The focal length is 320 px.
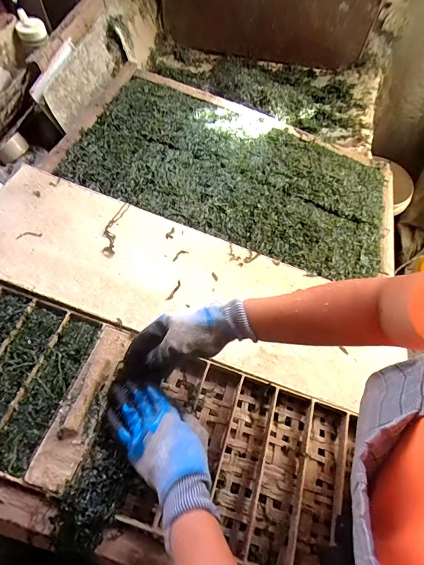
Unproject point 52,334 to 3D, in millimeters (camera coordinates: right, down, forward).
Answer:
(-250, 81, 508)

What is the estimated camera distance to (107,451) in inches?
17.59

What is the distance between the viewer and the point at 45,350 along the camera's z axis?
0.49 meters

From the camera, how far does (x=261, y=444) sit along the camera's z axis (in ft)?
1.64

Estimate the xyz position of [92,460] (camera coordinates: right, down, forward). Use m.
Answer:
(-0.160, 0.239, 0.436)

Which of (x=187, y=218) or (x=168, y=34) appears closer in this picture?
(x=187, y=218)

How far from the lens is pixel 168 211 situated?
662mm

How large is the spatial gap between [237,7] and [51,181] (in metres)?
1.03

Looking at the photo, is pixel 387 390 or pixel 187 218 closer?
pixel 387 390

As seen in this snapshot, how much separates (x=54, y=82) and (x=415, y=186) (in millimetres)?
1476

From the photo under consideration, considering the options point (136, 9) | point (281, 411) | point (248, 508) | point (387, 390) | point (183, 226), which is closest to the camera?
point (387, 390)

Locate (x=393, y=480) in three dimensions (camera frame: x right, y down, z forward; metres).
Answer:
(0.125, 0.136, 0.224)

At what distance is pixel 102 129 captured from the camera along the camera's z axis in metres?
0.74

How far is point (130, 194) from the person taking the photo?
2.191 feet

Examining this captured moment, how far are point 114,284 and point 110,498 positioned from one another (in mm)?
311

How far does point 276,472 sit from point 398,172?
152.1 cm

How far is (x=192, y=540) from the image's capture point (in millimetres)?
312

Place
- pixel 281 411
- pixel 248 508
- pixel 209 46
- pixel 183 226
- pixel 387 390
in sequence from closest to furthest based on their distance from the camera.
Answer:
pixel 387 390 < pixel 248 508 < pixel 281 411 < pixel 183 226 < pixel 209 46

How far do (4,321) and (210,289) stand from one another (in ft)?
1.09

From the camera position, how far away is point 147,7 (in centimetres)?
117.8

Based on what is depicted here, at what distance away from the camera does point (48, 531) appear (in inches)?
15.66

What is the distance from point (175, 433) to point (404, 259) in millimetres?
1561

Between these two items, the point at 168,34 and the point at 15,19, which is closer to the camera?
the point at 15,19
